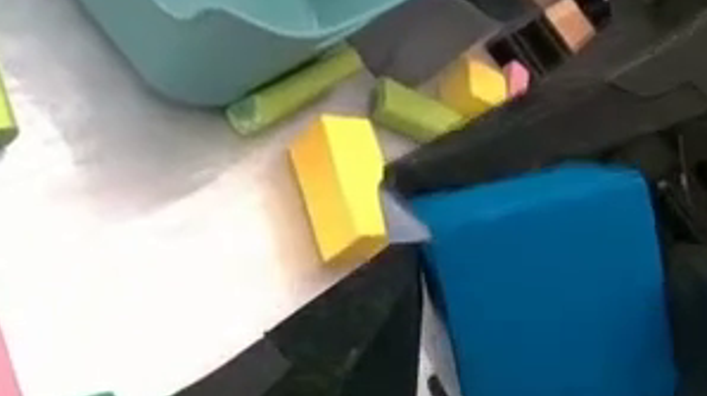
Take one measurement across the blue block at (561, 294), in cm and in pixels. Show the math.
Actual size ≈ 3.0 cm
Edge pixels: (441, 323), (665, 270)
Size in pixels = √((665 − 441)² + (323 − 270)²) = 230 px
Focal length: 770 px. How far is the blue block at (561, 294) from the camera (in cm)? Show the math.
Distance from the camera = focal length × actual size ÷ size in pixels = 770 × 3.0 ÷ 230 = 10.0 cm
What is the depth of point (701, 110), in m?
0.128
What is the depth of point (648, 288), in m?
0.101
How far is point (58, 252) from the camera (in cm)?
27.1
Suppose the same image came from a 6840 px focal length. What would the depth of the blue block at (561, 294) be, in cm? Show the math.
Distance from the camera = focal length × actual size ÷ size in pixels = 6840 × 3.0 ÷ 230 = 89.2 cm
